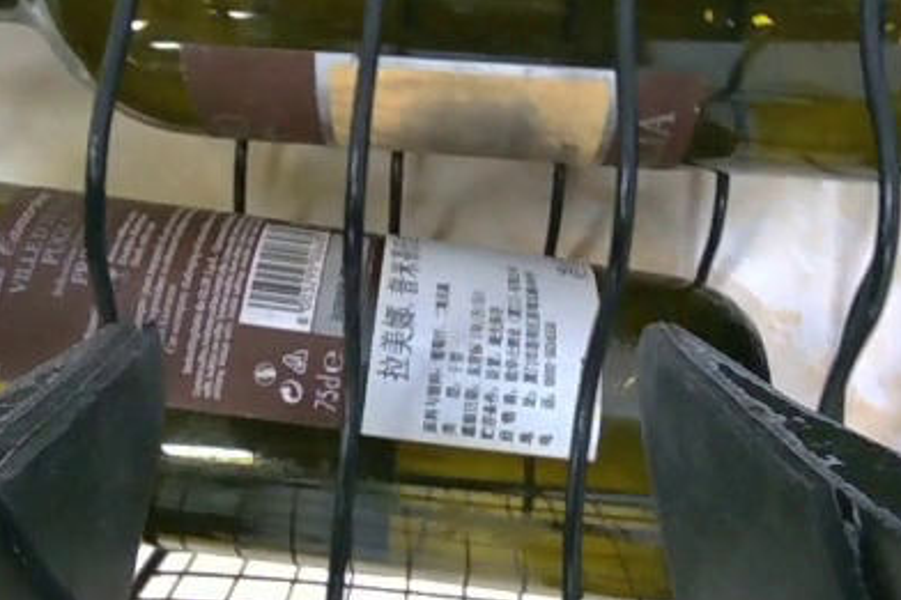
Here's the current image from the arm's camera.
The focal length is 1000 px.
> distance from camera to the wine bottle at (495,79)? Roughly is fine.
approximately 19 cm
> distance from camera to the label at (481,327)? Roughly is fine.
approximately 20 cm
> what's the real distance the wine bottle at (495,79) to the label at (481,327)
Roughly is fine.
approximately 5 cm
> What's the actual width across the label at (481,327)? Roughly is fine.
approximately 4 cm
